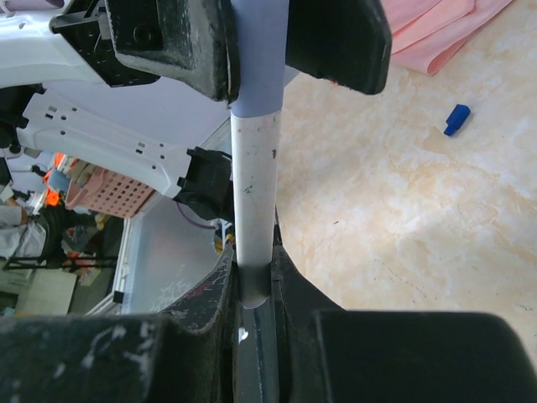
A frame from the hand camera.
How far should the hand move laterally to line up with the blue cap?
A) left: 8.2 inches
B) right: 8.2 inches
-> B
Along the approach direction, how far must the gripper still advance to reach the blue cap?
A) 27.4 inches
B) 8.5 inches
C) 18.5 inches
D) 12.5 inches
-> B
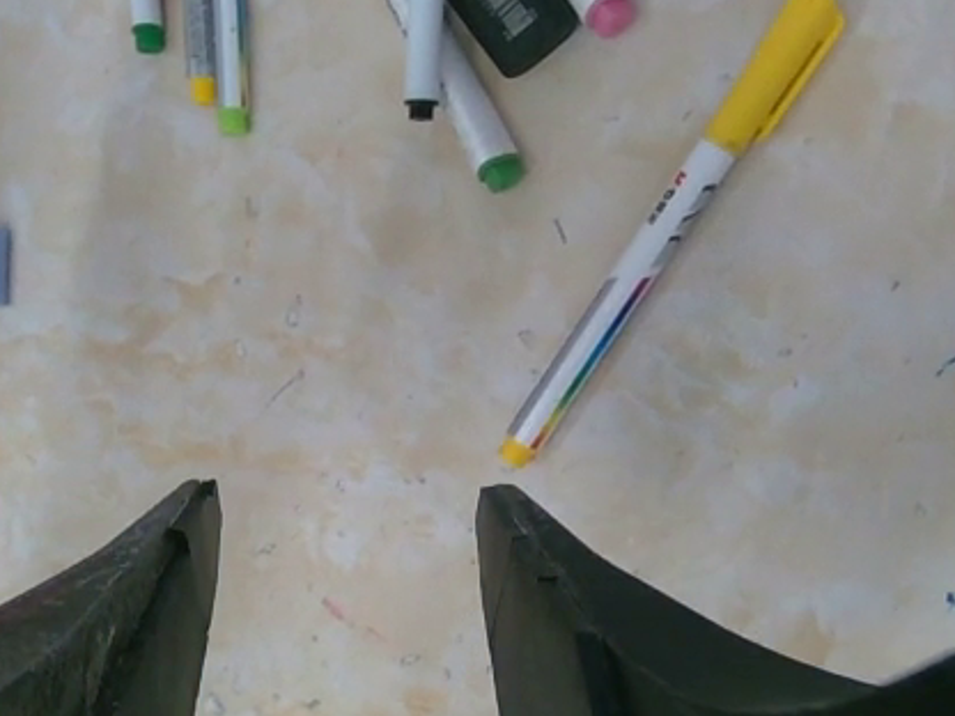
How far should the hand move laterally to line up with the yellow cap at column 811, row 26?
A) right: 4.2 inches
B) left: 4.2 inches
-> A
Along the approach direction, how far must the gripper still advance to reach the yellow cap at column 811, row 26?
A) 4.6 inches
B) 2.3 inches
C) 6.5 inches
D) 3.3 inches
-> A
